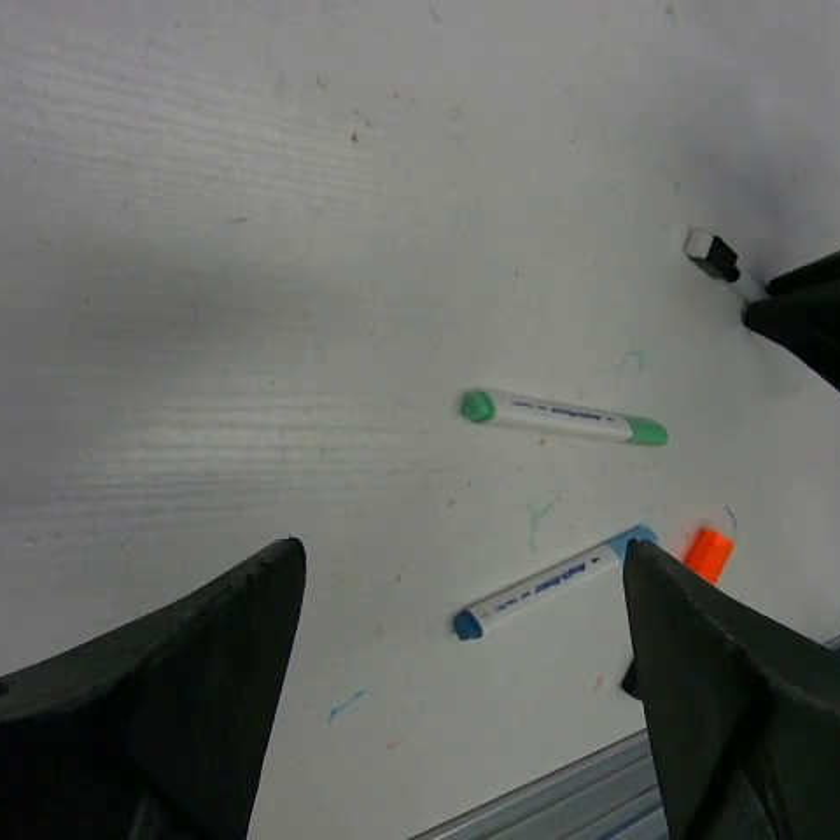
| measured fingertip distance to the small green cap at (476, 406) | 12 cm |
